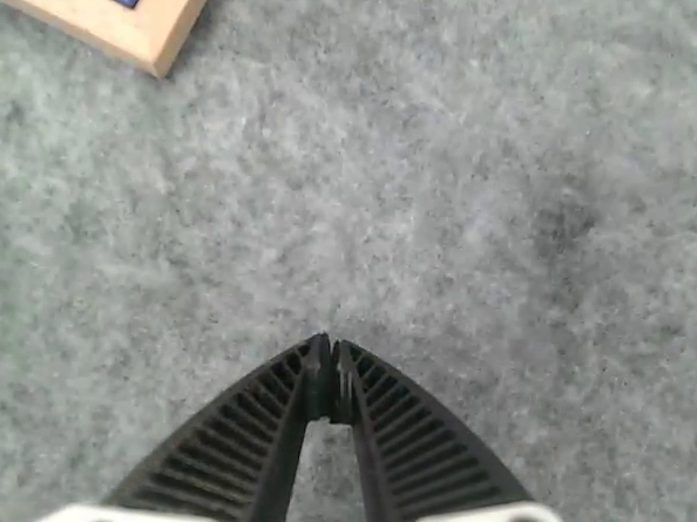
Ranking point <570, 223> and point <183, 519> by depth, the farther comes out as point <570, 223>.
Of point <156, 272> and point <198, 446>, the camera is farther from point <156, 272>.
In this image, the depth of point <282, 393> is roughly 11 cm.
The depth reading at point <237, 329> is 13 cm.
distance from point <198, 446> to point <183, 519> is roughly 2 cm
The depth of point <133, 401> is 13 cm.
